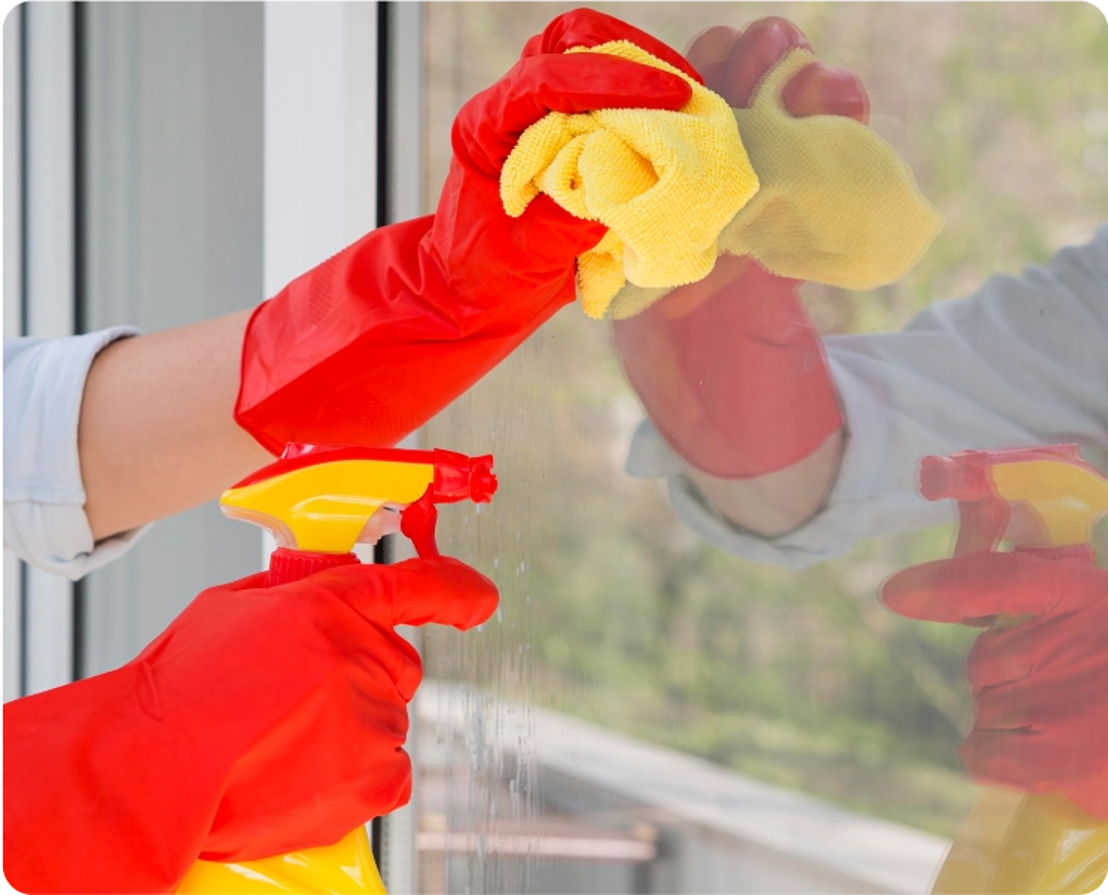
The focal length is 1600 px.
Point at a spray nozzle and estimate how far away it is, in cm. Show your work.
Pixel: (355, 495)
Edges: (221, 507), (495, 483)
Size in pixels = √((495 - 221)² + (507 - 483)²) = 275 px
Real size ≈ 11.0 cm
Distance = focal length · real size / size in pixels = 1600 · 11.0 / 275 = 64.0 cm
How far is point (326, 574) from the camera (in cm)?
63.4
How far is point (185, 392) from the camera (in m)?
0.840
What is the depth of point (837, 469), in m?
0.670
